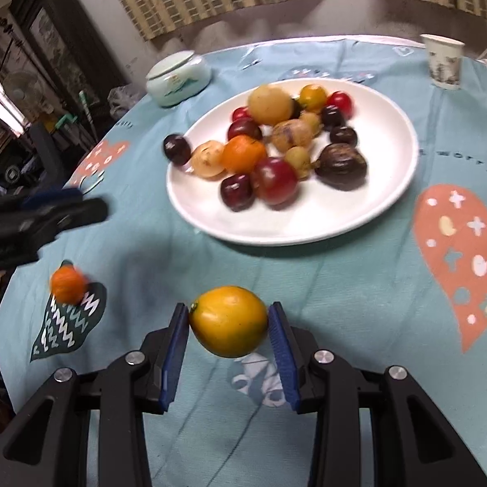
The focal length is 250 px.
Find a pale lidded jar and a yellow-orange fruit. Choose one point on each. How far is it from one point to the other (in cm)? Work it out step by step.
Pale lidded jar: pixel (178, 78), depth ≈ 38.5 cm
Yellow-orange fruit: pixel (229, 321), depth ≈ 11.2 cm
Gap across the image ≈ 35.6 cm
Depth gap = 38.5 - 11.2 = 27.3 cm
Total distance = √(gap across the image² + depth gap²) = √(35.6² + 27.3²) = 44.9 cm
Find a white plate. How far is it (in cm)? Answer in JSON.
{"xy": [378, 212], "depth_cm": 14.5}
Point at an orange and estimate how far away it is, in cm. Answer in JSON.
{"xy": [243, 153], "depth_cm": 21.3}
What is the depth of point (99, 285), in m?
0.254
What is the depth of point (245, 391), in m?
0.153
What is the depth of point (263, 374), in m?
0.156
